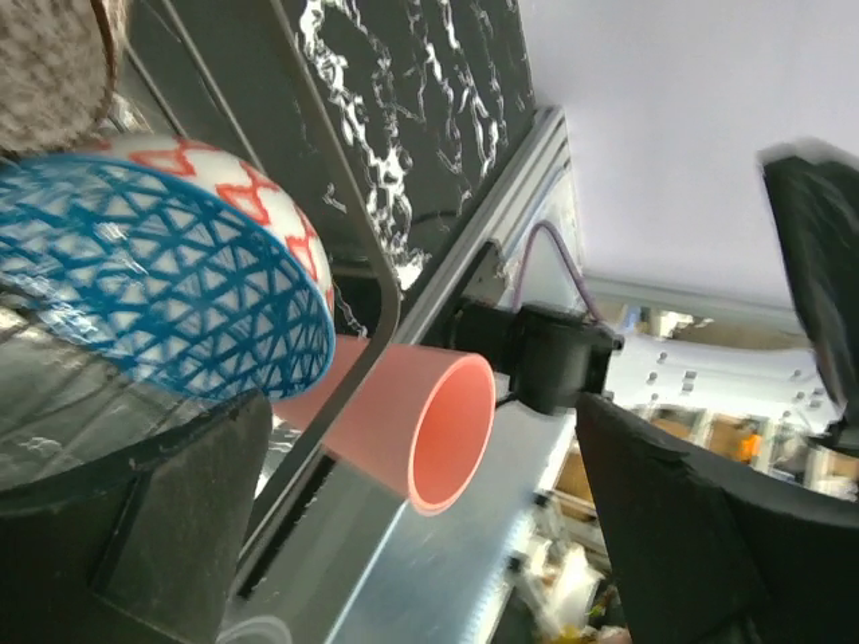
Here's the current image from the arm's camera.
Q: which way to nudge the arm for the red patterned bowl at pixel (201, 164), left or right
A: Left
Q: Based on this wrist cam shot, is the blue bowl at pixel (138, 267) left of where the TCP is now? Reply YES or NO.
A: YES
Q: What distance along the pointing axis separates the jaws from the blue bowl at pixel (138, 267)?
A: Around 4.7 centimeters
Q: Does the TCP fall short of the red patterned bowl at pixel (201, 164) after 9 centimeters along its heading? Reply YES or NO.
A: NO
